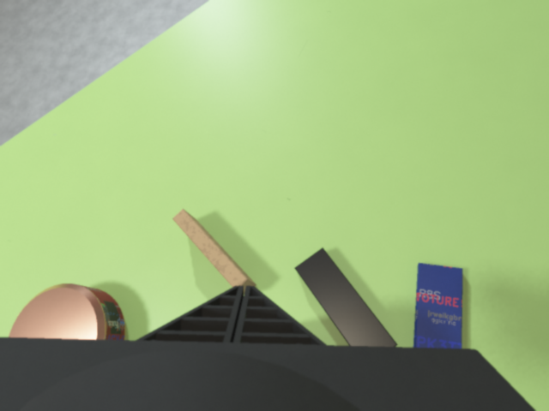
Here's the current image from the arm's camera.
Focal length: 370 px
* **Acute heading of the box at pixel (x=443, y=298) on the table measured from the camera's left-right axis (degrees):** 80
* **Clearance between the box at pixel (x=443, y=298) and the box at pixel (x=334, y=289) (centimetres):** 1.2
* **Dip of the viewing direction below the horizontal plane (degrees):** 66
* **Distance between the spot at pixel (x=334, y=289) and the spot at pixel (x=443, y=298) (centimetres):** 7.6
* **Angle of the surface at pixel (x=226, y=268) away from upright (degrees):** 90
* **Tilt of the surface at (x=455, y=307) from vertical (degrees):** 90
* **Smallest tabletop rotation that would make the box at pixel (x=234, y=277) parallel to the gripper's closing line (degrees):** 45
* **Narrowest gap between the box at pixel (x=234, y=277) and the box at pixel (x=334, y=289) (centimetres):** 3.4
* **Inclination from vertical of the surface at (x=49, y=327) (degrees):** 90
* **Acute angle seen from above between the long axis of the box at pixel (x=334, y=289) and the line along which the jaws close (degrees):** 55
